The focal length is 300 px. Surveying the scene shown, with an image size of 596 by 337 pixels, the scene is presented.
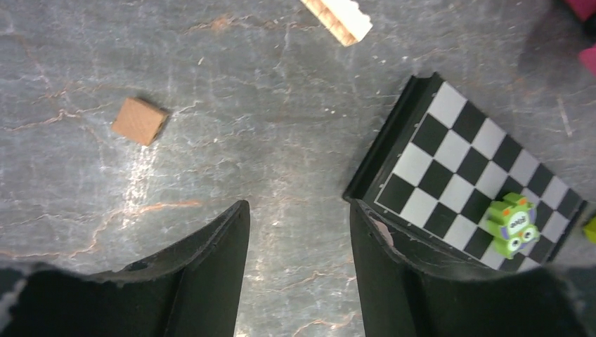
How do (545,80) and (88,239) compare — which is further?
(545,80)

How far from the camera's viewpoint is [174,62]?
0.266 metres

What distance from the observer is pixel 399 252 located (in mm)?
84

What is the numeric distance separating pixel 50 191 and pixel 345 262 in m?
0.301

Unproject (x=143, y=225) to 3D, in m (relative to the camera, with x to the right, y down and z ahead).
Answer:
(-0.151, 0.053, 0.286)

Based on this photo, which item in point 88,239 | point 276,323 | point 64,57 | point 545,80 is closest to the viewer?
point 64,57

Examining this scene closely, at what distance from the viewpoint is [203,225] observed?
0.303 meters

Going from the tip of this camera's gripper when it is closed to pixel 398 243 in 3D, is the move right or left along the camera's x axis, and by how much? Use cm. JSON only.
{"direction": "right", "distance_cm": 3.0}

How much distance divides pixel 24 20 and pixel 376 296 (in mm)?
313

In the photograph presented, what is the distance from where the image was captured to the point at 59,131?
0.826 feet

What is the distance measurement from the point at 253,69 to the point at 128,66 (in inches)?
4.19

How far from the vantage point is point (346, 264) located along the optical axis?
362 mm

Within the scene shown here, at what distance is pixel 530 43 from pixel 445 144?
19.2 cm

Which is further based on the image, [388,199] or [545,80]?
[545,80]

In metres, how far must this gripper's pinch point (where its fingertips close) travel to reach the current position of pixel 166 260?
0.078

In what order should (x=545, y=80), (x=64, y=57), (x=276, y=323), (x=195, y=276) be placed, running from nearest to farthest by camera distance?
(x=195, y=276)
(x=64, y=57)
(x=276, y=323)
(x=545, y=80)

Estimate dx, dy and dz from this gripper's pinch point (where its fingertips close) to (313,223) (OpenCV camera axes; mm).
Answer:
(13, 42, 188)

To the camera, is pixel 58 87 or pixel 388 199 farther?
pixel 388 199

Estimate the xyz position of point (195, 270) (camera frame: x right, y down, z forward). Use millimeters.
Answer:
(-26, 25, 73)

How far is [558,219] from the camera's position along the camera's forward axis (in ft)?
1.312

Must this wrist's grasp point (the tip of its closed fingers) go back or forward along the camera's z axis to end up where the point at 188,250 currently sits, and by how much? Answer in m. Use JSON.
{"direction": "back", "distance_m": 0.063}

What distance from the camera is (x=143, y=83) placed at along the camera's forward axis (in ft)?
0.861

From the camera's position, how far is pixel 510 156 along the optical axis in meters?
0.351

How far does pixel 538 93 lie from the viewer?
0.394 metres

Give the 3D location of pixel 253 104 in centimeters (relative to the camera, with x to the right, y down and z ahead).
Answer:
(-4.8, -6.2, 29.3)

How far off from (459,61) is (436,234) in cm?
20.2

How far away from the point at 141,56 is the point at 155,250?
18.0 centimetres
